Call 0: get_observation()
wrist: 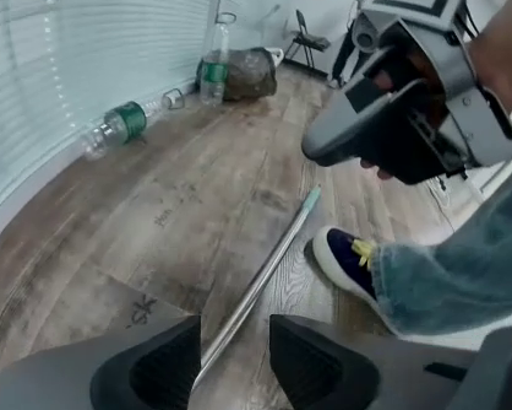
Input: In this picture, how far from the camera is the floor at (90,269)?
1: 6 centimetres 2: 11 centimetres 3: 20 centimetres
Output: 3: 20 centimetres
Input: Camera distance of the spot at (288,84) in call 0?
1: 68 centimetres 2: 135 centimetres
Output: 2: 135 centimetres
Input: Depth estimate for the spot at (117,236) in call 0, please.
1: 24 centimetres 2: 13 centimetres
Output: 1: 24 centimetres
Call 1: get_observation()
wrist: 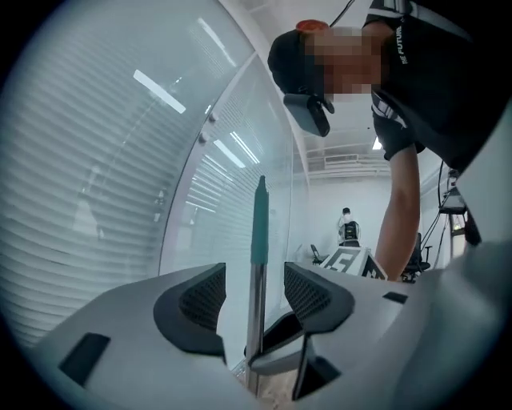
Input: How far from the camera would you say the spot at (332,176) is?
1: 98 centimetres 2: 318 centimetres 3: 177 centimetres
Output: 2: 318 centimetres
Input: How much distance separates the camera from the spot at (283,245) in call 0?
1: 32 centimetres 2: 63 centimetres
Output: 1: 32 centimetres
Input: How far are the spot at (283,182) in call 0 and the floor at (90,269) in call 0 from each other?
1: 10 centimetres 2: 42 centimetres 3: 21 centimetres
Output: 2: 42 centimetres
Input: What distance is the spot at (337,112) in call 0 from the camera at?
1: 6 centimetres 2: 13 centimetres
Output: 2: 13 centimetres
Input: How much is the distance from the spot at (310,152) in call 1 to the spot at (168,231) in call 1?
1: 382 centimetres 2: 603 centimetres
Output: 1: 382 centimetres
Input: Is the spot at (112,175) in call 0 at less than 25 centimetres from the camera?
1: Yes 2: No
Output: 2: No
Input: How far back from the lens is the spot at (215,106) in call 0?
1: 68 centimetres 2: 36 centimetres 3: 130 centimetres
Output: 1: 68 centimetres
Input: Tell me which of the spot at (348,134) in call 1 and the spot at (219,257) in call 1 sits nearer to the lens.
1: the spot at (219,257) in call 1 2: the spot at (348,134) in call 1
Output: 1: the spot at (219,257) in call 1
